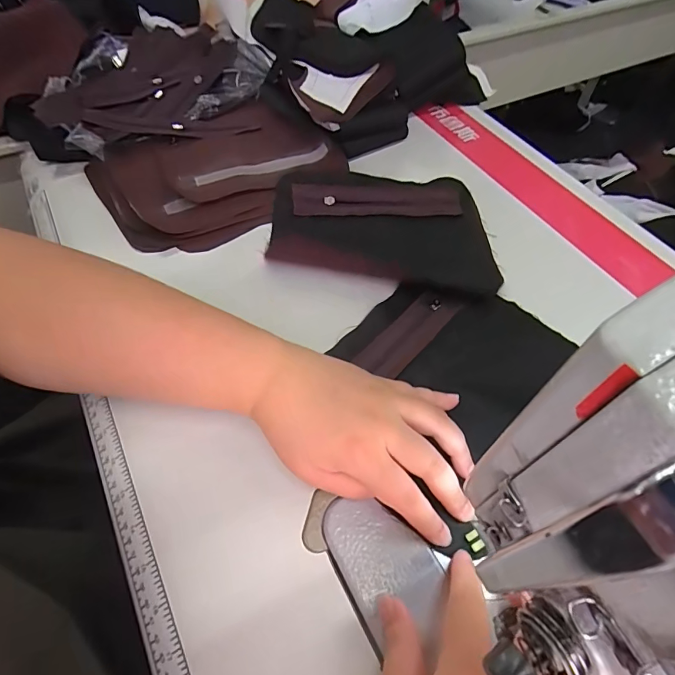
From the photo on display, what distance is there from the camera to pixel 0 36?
521mm

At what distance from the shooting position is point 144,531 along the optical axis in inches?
10.83

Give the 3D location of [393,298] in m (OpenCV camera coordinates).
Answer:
(0.049, -0.033, 0.372)

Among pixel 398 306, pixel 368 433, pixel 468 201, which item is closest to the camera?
pixel 368 433

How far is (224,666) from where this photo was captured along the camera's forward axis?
23.6cm

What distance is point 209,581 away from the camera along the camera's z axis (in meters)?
0.258

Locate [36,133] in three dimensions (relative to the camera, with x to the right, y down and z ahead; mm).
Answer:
(-311, -211, 443)

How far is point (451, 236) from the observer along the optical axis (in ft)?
1.369

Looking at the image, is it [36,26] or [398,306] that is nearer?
[398,306]

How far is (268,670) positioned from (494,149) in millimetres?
558

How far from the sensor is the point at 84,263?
27.4cm

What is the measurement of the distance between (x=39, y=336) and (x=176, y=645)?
0.638ft

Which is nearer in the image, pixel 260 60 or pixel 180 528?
pixel 180 528

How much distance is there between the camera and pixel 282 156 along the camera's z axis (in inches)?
18.44

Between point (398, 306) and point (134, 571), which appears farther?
point (398, 306)

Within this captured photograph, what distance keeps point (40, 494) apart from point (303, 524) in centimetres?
27.5

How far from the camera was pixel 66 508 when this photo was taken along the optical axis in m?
0.390

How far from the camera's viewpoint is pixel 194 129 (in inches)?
19.02

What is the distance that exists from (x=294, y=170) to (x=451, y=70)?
0.754ft

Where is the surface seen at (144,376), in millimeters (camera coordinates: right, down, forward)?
(-119, 24, 264)

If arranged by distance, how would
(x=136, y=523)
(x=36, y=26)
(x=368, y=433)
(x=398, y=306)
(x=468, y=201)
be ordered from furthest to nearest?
(x=36, y=26), (x=468, y=201), (x=398, y=306), (x=136, y=523), (x=368, y=433)

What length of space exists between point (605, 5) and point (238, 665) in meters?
1.115

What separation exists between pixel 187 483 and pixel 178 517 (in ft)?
0.071
